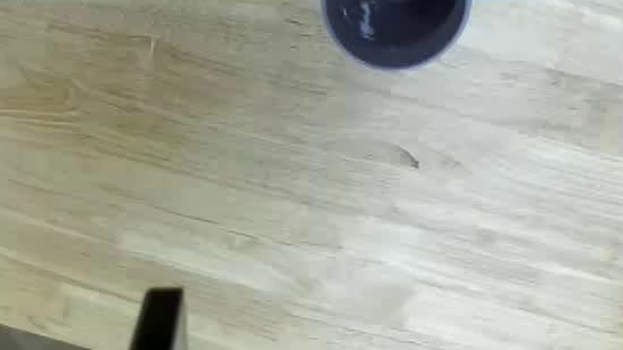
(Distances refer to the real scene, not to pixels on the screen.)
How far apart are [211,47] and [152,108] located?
2.93 inches

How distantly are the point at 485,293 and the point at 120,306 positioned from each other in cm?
33.1

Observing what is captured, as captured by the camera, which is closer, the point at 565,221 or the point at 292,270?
the point at 565,221

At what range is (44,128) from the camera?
0.695 meters

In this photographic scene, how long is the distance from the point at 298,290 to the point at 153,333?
0.602 metres

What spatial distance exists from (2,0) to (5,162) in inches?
5.67

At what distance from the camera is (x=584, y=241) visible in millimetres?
675

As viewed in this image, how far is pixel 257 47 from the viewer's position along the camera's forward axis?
640 millimetres

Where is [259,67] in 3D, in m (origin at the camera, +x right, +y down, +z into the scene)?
(-0.041, -0.082, 0.647)

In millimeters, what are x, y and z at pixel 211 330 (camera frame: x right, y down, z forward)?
(-94, 144, 765)

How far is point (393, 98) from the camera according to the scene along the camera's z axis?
644 mm

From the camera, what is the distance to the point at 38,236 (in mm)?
746

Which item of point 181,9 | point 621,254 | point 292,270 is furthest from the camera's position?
point 292,270

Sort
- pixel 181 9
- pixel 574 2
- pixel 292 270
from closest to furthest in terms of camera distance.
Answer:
pixel 574 2, pixel 181 9, pixel 292 270

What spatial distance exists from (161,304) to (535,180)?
1.802ft

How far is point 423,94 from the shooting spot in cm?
63.9

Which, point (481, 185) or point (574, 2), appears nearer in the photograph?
point (574, 2)

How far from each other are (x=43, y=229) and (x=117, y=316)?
108 mm

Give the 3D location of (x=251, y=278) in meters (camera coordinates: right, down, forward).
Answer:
(-0.054, 0.092, 0.735)

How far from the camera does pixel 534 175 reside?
65.6 centimetres

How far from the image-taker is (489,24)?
61.1cm

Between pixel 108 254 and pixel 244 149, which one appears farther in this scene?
pixel 108 254

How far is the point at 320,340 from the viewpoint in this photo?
2.471 feet
